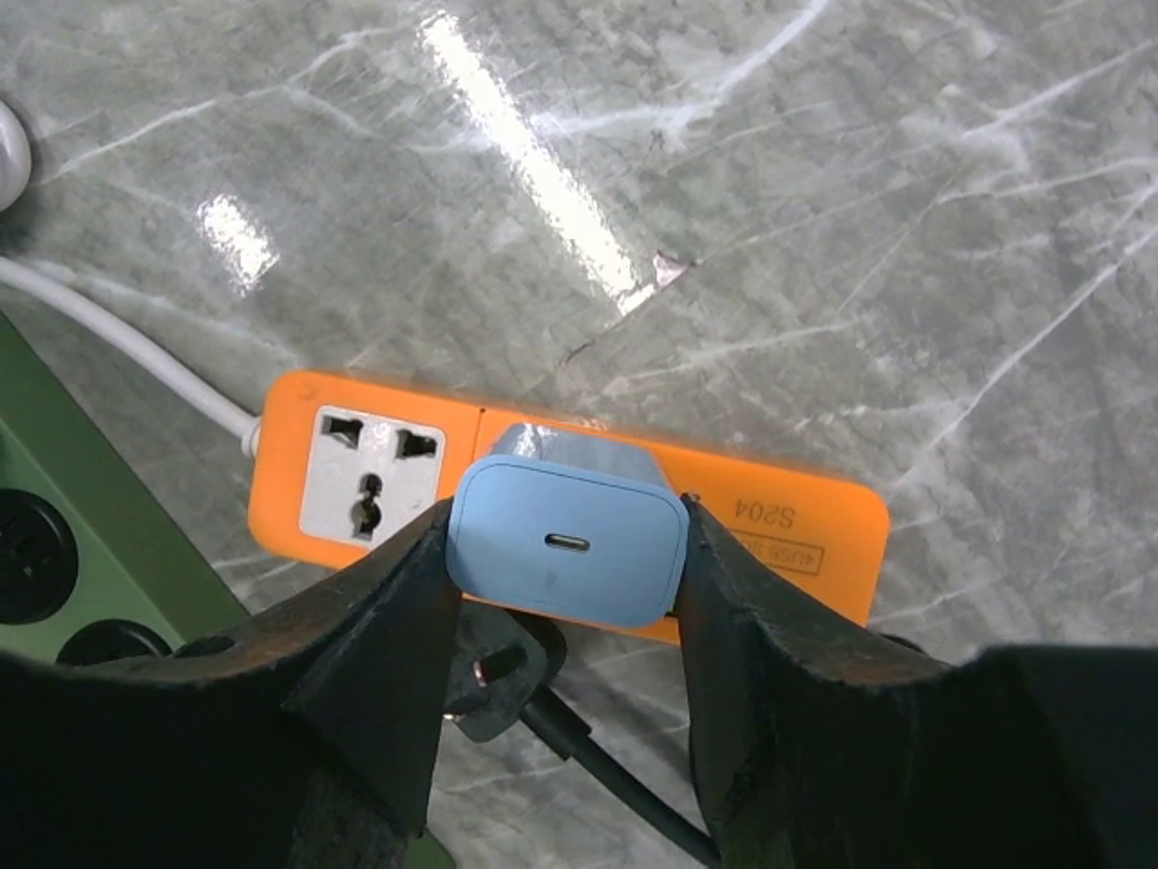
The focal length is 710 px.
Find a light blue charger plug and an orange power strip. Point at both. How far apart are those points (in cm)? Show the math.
Light blue charger plug: pixel (569, 542), depth ~ 12.9 cm
Orange power strip: pixel (815, 525), depth ~ 17.2 cm
Gap in the image plane ~ 5.8 cm
Depth gap = 17.2 - 12.9 = 4.3 cm
Straight-line distance = sqrt(gap in the image plane**2 + depth gap**2) = sqrt(5.8**2 + 4.3**2) = 7.2 cm
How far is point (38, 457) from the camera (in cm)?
18.9
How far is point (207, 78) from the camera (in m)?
0.20
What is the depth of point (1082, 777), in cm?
3.0
